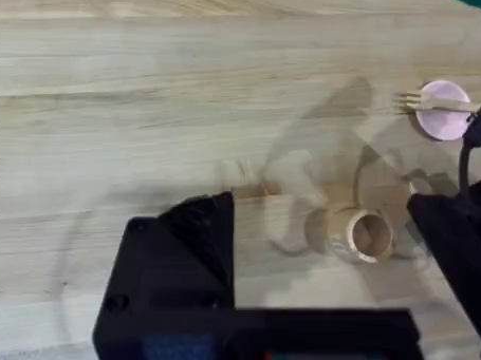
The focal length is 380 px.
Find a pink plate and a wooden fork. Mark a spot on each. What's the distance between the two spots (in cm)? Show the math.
Pink plate: at (443, 124), depth ≈ 49.6 cm
Wooden fork: at (414, 100), depth ≈ 48.5 cm
Gap across the image ≈ 5.0 cm
Depth gap = 49.6 - 48.5 = 1.1 cm
Total distance = sqrt(gap across the image^2 + depth gap^2) = sqrt(5.0^2 + 1.1^2) = 5.1 cm
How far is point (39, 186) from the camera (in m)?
0.42
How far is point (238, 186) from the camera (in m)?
0.46
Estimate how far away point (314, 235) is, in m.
0.46
